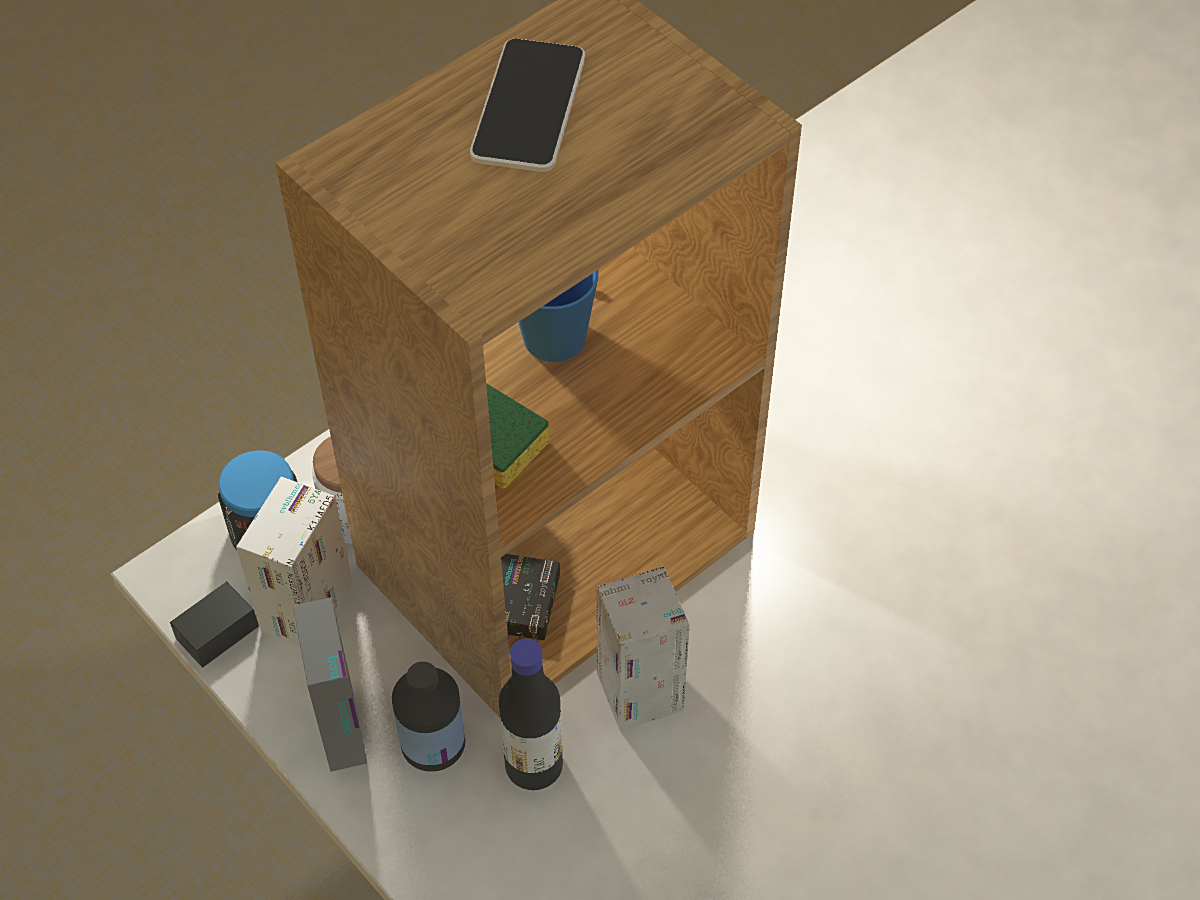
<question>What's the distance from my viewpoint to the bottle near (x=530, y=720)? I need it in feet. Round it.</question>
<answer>around 6 feet</answer>
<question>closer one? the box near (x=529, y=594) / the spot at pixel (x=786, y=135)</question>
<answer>the spot at pixel (x=786, y=135)</answer>
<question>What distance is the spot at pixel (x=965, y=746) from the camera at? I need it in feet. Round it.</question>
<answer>around 6 feet</answer>
